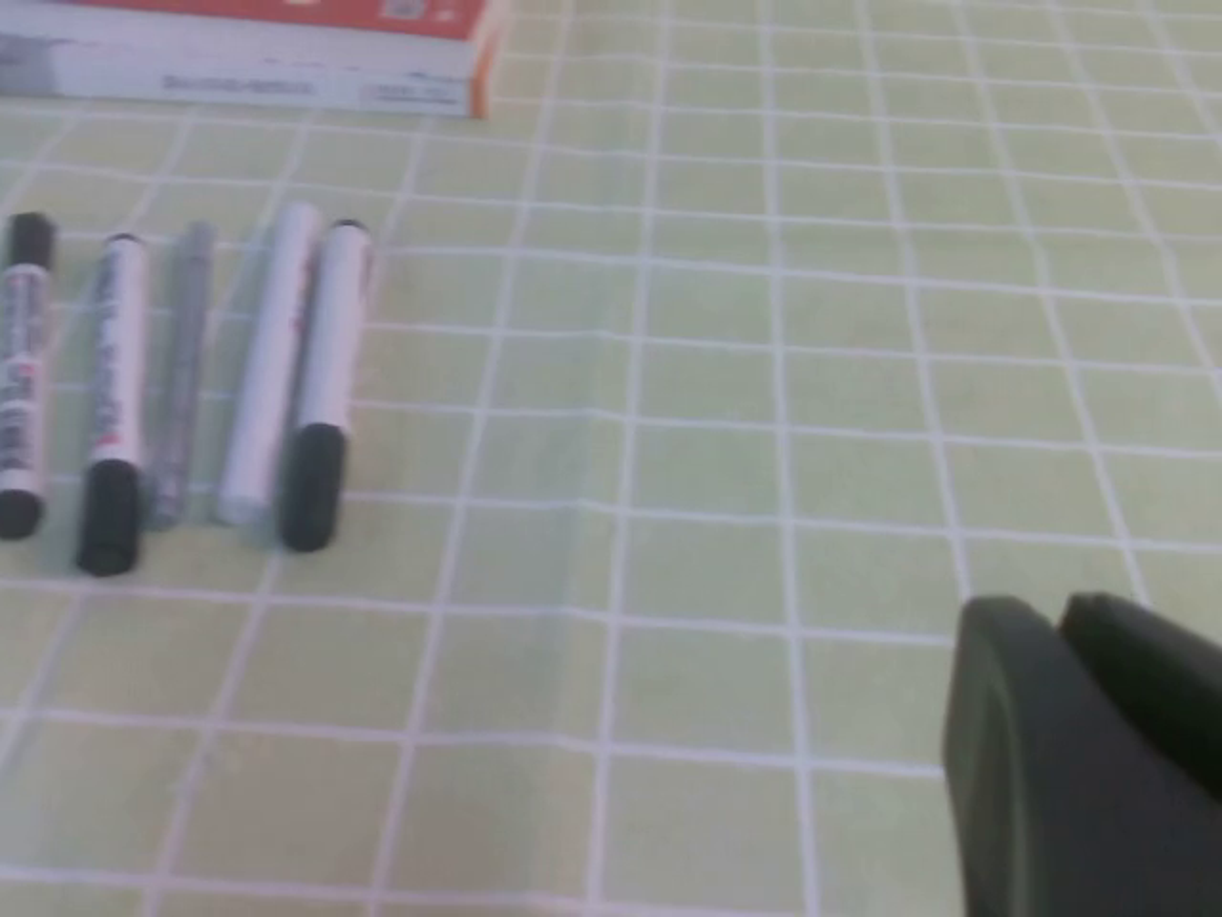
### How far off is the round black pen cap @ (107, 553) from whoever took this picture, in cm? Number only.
30.8

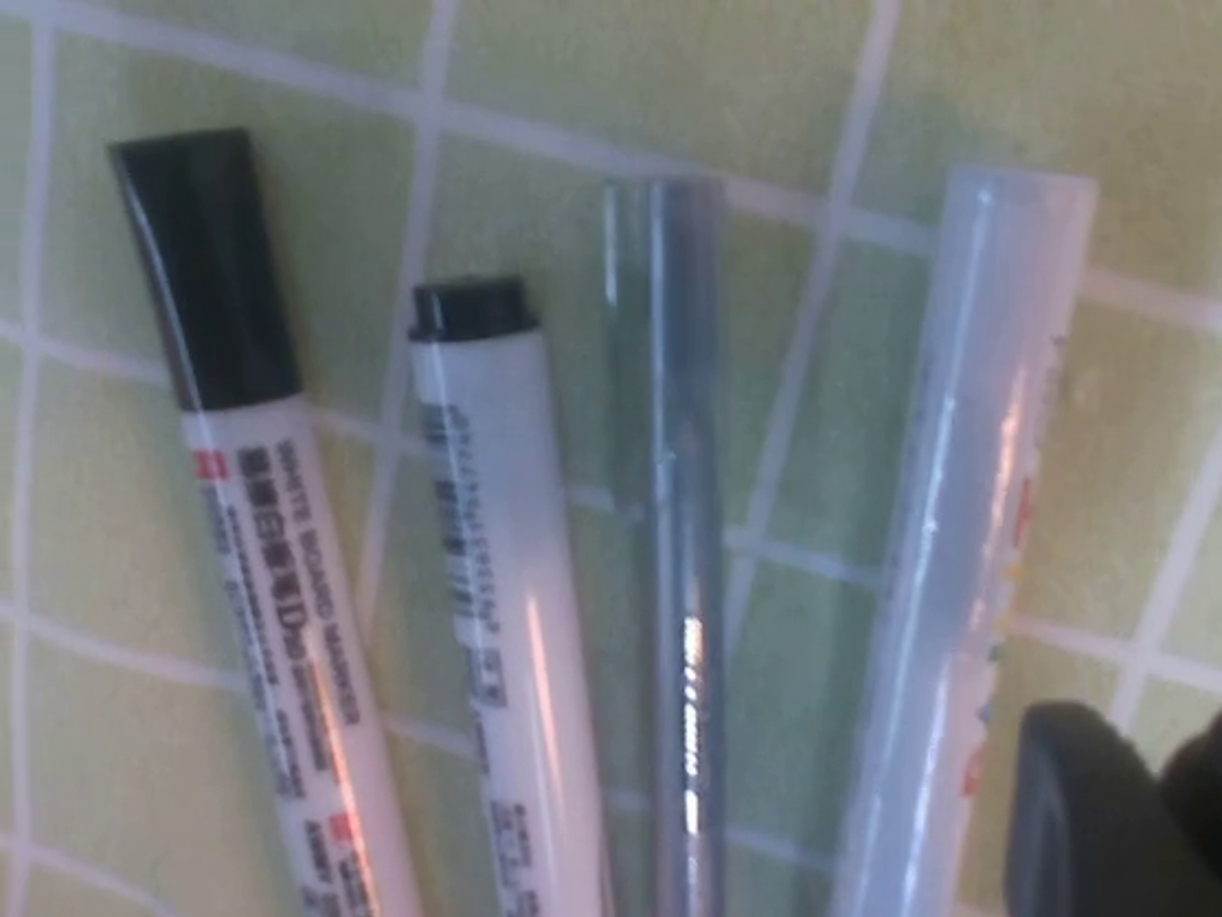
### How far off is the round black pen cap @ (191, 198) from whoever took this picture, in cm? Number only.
15.4

